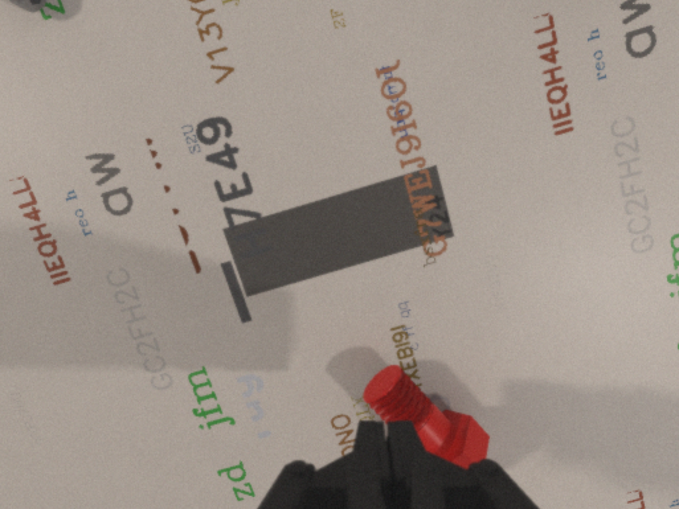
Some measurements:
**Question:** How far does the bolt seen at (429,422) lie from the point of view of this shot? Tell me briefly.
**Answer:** From where the picture was taken, the bolt seen at (429,422) is about 16.0 centimeters away.

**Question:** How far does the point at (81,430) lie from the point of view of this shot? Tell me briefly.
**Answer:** From where the picture was taken, the point at (81,430) is about 19.2 centimeters away.

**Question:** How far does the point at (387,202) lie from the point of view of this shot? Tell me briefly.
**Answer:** From where the picture was taken, the point at (387,202) is about 17.1 centimeters away.

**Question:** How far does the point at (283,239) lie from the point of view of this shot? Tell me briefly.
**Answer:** From where the picture was taken, the point at (283,239) is about 17.5 centimeters away.

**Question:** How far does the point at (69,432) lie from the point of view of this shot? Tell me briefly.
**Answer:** From where the picture was taken, the point at (69,432) is about 19.2 centimeters away.

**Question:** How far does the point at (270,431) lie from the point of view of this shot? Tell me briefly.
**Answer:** From where the picture was taken, the point at (270,431) is about 18.9 centimeters away.

